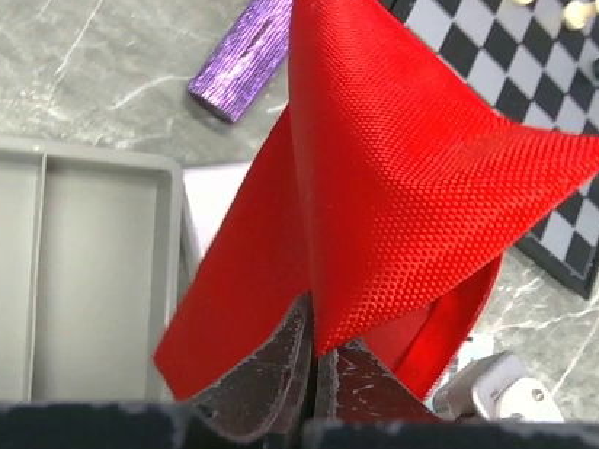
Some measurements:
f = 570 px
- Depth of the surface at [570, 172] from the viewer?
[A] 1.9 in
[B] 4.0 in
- [B] 4.0 in
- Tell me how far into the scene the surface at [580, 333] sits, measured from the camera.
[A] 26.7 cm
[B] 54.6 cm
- [B] 54.6 cm
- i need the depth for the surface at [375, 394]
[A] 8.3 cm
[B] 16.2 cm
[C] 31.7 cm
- [A] 8.3 cm
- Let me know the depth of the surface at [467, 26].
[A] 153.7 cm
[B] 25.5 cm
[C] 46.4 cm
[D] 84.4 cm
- [C] 46.4 cm
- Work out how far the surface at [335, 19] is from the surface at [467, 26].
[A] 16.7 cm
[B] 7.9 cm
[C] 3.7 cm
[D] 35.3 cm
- [D] 35.3 cm
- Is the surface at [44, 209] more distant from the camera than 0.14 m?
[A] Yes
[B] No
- [A] Yes
